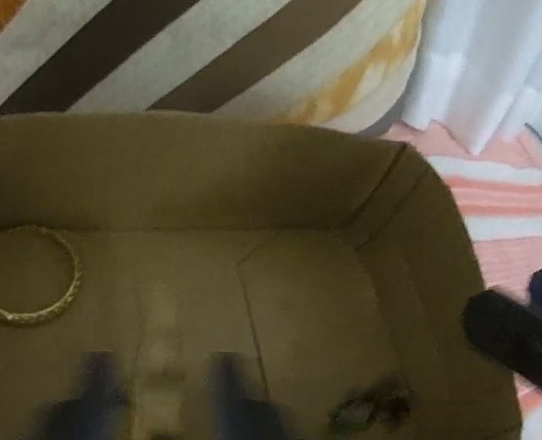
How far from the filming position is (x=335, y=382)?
0.864 feet

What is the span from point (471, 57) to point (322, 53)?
23.0cm

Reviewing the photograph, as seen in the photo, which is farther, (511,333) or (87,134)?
(87,134)

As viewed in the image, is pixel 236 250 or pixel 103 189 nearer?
pixel 103 189

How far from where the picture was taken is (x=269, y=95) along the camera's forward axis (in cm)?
34.5

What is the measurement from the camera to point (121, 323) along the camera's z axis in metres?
0.241

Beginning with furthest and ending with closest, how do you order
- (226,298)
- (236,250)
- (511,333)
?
(236,250)
(226,298)
(511,333)

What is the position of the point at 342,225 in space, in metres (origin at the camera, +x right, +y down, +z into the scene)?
(0.054, 0.004, 0.339)

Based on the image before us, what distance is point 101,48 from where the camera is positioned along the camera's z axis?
0.273 metres

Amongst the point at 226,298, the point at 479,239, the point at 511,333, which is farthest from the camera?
the point at 479,239

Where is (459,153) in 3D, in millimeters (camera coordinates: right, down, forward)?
(223, -77, 494)

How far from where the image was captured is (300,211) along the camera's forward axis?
311mm

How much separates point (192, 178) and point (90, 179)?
0.190 feet

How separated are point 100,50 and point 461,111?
1.318ft

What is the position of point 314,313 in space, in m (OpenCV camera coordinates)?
(0.029, 0.059, 0.290)

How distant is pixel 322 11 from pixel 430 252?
183 mm

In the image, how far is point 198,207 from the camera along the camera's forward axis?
0.910ft

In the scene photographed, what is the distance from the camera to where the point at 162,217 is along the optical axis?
0.903ft

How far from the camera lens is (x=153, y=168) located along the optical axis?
0.242 m

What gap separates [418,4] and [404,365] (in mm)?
293

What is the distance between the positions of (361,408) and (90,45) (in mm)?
287

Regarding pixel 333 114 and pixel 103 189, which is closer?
pixel 103 189

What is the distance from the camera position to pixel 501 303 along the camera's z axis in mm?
124
